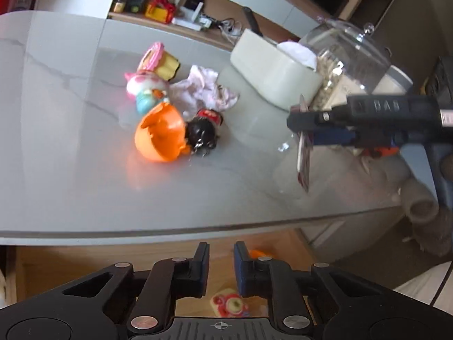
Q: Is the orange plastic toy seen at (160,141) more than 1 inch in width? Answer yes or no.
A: Yes
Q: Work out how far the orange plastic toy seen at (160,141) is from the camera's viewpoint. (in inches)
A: 8.2
